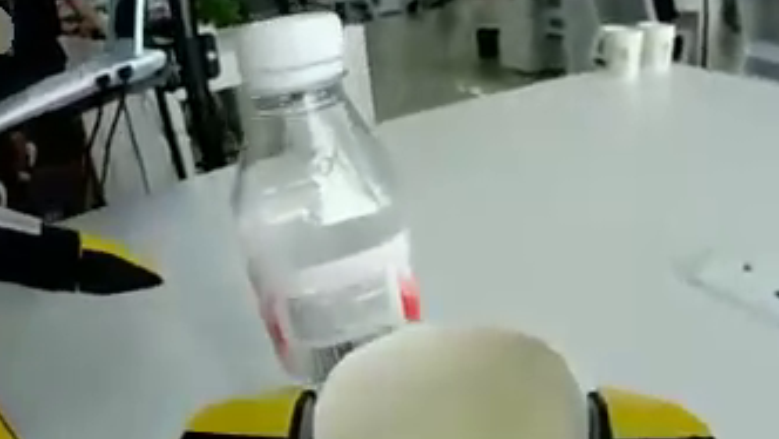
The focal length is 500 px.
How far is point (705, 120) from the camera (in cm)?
55.5
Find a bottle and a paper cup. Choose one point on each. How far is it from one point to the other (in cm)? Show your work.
Bottle: pixel (322, 233), depth ≈ 13.6 cm
Paper cup: pixel (454, 433), depth ≈ 10.1 cm
Difference in the image plane ≈ 5.5 cm
Depth difference = 13.6 − 10.1 = 3.5 cm
Distance = √(difference in the image plane² + depth difference²) = √(5.5² + 3.5²) = 6.5 cm
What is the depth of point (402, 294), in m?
0.155
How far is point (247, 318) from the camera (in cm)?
28.6
